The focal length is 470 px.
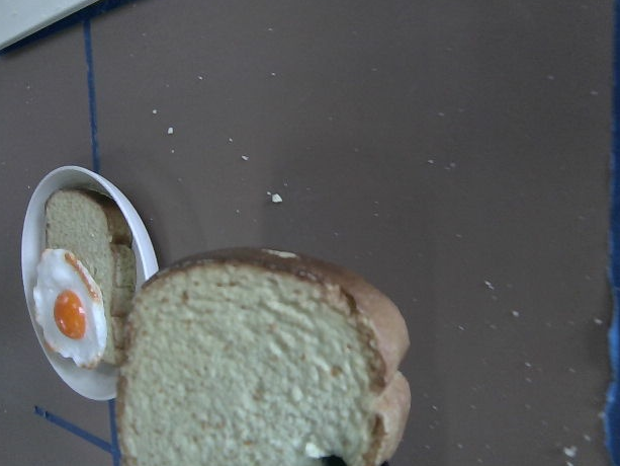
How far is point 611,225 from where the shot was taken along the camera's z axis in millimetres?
199

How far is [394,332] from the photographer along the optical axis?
0.433 feet

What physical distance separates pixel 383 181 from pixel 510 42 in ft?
0.30

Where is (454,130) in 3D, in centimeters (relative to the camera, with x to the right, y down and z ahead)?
(7.3, -5.2, 23.4)

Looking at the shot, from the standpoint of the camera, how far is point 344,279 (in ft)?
0.43

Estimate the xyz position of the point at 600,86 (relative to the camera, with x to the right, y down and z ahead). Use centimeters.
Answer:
(12.3, -6.2, 19.6)

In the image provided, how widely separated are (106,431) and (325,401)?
15.97 inches

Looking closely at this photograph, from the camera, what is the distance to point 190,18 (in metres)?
0.33

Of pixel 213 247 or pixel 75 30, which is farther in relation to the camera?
pixel 75 30

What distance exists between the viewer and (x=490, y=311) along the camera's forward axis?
0.761ft

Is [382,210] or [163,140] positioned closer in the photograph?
[382,210]

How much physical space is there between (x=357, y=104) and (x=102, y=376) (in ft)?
1.08

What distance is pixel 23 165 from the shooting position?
49.7 cm

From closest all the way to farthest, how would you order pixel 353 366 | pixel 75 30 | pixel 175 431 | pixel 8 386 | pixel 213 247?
pixel 353 366 < pixel 175 431 < pixel 213 247 < pixel 75 30 < pixel 8 386

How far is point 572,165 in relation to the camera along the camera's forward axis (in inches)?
8.07

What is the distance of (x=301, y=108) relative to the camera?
286 millimetres

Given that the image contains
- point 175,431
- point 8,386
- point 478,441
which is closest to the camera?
point 175,431

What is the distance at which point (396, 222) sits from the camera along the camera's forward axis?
0.26 meters

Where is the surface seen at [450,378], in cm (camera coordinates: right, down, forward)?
(7.5, 7.7, 24.7)

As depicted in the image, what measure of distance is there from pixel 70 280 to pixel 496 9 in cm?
37.0

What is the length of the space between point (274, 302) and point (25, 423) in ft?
1.87

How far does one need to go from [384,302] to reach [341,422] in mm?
36

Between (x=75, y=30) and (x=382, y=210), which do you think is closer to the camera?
(x=382, y=210)
